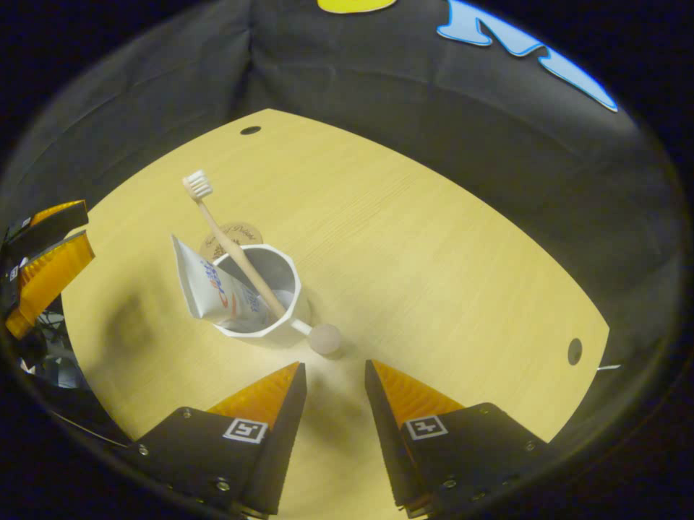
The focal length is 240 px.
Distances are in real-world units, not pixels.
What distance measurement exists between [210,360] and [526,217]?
23.85 inches

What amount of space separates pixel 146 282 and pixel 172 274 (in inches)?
2.37

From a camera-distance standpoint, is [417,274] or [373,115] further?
[373,115]

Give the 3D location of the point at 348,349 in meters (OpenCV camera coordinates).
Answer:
(0.002, 0.112, 0.238)

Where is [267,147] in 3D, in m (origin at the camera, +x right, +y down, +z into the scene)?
(-0.171, -0.284, 0.436)

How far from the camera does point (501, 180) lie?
1.189 ft

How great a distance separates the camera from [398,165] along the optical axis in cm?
40.9

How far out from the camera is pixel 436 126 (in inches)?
15.05

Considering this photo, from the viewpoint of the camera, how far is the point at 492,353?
0.751 feet

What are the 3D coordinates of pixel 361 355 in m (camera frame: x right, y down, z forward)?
(0.016, 0.119, 0.234)

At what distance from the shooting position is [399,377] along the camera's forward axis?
0.117 metres

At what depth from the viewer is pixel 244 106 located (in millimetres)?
740

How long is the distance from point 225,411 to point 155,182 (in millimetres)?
598

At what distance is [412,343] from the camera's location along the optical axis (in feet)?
0.791

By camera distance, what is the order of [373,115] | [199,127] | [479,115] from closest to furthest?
[479,115] → [373,115] → [199,127]

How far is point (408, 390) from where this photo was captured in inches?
3.96

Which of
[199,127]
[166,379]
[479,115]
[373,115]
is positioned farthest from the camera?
[199,127]

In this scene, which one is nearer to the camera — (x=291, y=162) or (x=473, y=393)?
(x=473, y=393)

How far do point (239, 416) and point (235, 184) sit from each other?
1.348ft

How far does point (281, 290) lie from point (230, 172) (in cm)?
31.5

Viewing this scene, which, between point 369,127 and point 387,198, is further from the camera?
point 369,127

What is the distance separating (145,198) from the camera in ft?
1.184

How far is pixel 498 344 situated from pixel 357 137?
1.707ft
